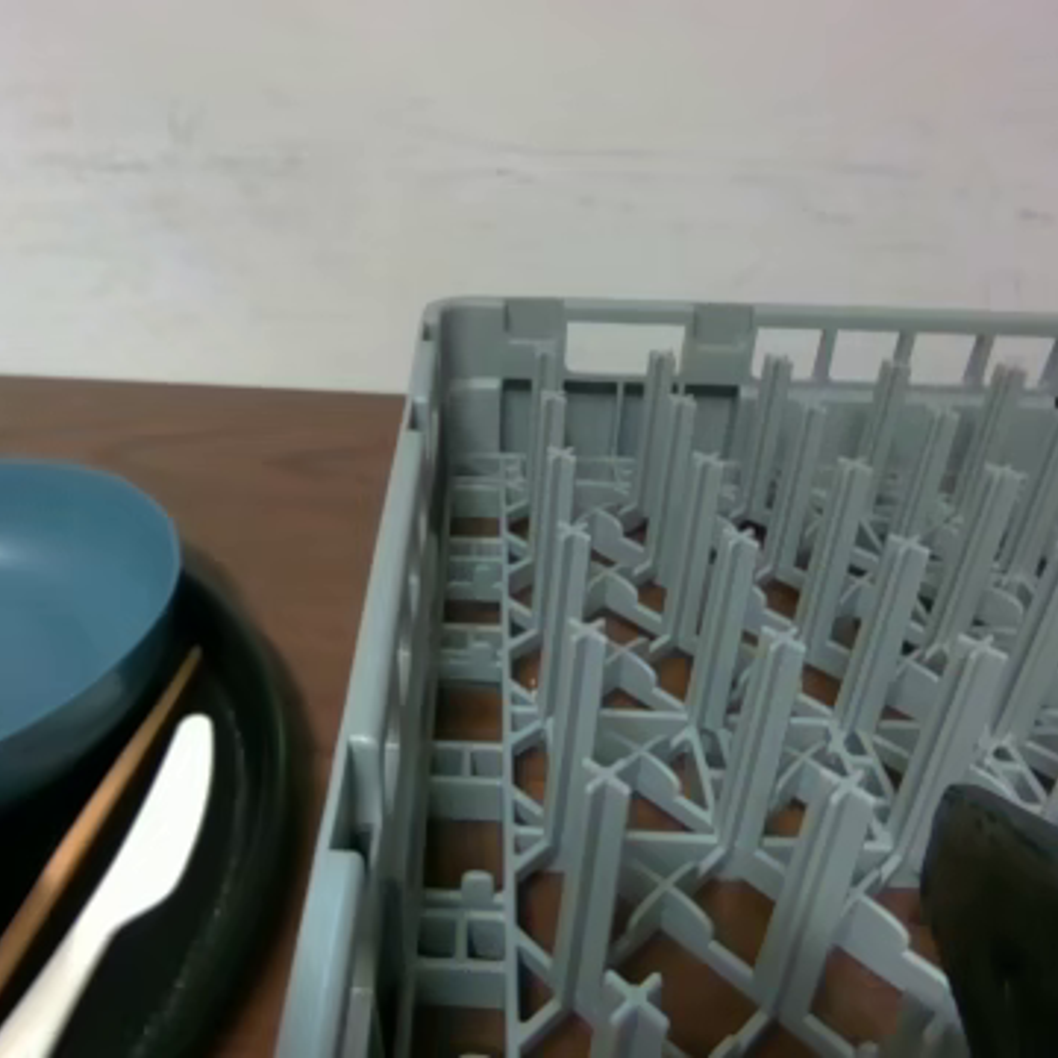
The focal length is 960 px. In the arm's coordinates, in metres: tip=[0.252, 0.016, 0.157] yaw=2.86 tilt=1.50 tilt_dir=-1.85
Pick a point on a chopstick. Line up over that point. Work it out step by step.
Chopstick: pixel (10, 956)
Going straight down, the gripper lands: below the image
Error right in the image ≈ -0.123 m
Error up in the image ≈ 0.105 m
Image right, in the arm's axes = (cos(yaw), sin(yaw)) = (cos(2.86), sin(2.86)) = (-0.961, 0.278)
Image up, in the arm's axes = (-sin(yaw), cos(yaw)) = (-0.278, -0.961)
Move = error right × image right + error up × image up = -0.123 × (-0.961, 0.278) + 0.105 × (-0.278, -0.961) = (0.089, -0.135) m
Goal = tip + move = (0.252, 0.016) + (0.089, -0.135) = (0.341, -0.119) m
Length of the move = √(0.089² + (-0.135)²) = 0.162 m
Lined up to begin with (within 0.02 m)? 0.162 ≥ 0.02, so no
